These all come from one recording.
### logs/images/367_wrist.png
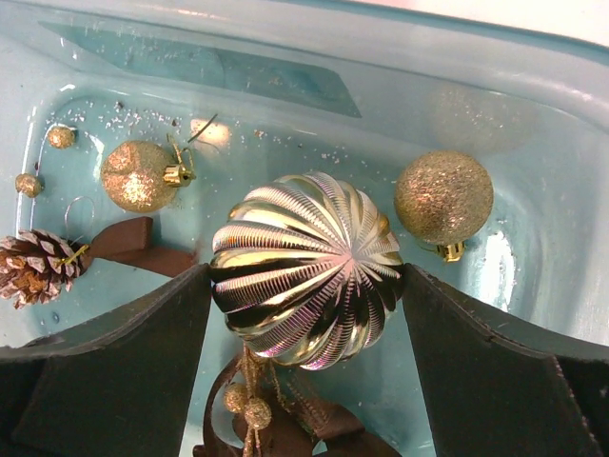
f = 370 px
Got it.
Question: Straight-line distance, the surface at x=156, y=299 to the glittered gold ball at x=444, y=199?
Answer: Somewhere around 103 mm.

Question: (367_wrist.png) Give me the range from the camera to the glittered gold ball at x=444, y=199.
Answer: Depth: 137 mm.

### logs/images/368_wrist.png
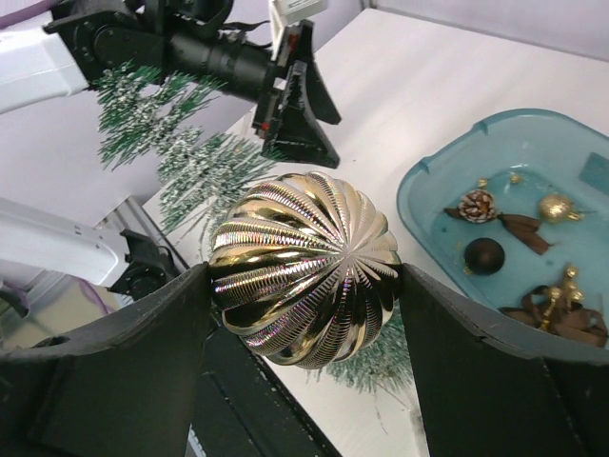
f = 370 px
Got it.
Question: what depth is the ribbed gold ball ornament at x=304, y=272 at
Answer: 123 mm or so.

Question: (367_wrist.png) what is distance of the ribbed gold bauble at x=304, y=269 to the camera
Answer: Maybe 119 mm.

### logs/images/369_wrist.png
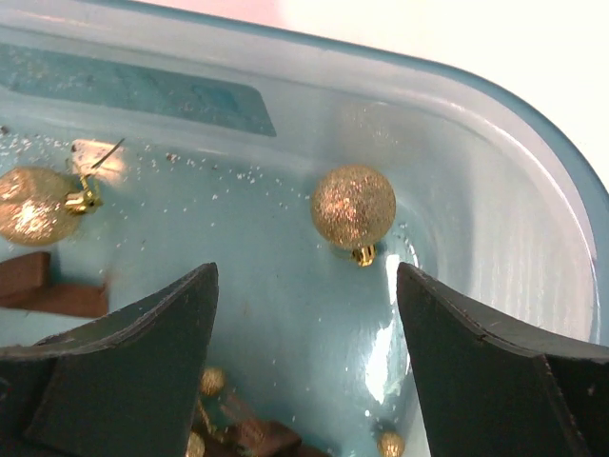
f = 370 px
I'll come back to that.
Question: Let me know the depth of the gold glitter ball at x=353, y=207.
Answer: 156 mm.

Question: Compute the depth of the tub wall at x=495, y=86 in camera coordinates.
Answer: The camera is 104 mm from the tub wall at x=495, y=86.

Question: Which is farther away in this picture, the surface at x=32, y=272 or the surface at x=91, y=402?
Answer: The surface at x=32, y=272 is more distant.

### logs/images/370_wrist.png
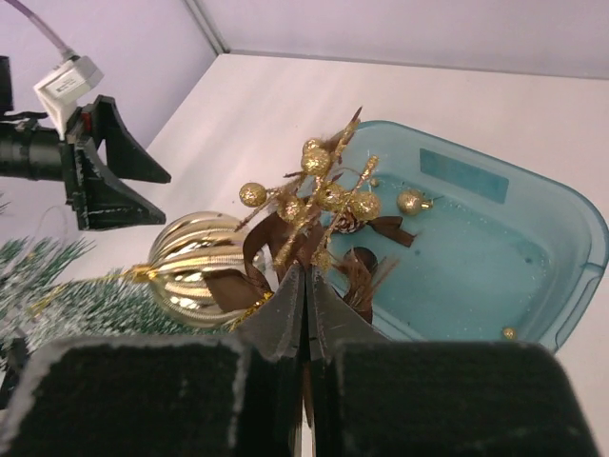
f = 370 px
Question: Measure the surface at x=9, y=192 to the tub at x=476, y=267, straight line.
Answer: Roughly 810 mm.

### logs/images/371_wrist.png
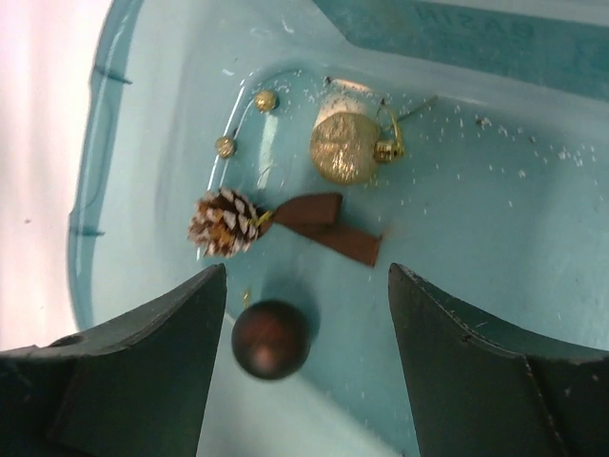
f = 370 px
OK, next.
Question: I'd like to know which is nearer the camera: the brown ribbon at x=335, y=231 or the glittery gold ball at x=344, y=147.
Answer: The closer one is the glittery gold ball.

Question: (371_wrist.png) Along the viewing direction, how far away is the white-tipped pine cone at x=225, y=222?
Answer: Somewhere near 225 mm.

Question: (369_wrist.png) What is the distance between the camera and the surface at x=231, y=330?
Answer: 194 mm or so.

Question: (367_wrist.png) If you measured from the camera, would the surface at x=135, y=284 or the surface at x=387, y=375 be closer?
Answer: The nearer one is the surface at x=387, y=375.

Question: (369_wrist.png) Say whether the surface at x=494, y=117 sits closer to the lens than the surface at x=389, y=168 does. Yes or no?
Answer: yes

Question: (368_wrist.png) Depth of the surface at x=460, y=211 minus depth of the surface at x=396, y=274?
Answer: The surface at x=460, y=211 sits 374 mm further back.

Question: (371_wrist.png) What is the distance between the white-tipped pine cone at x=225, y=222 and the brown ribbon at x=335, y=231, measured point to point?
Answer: Roughly 66 mm in a straight line.

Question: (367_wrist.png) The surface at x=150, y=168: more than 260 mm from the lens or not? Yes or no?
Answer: no

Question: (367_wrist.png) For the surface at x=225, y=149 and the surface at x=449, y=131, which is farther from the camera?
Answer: The surface at x=225, y=149 is more distant.

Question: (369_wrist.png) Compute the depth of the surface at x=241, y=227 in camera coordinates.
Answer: Close to 190 mm.

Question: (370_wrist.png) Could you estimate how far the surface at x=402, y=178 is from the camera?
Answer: Around 571 mm.

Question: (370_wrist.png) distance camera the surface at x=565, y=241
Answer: I'd say 427 mm.

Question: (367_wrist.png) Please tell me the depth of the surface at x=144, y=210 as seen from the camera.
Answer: Close to 195 mm.

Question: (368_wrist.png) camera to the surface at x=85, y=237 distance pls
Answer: Its depth is about 449 mm.

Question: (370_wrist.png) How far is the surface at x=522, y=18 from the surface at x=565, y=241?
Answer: Just about 341 mm.

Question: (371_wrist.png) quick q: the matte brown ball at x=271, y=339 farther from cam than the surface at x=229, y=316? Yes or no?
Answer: no

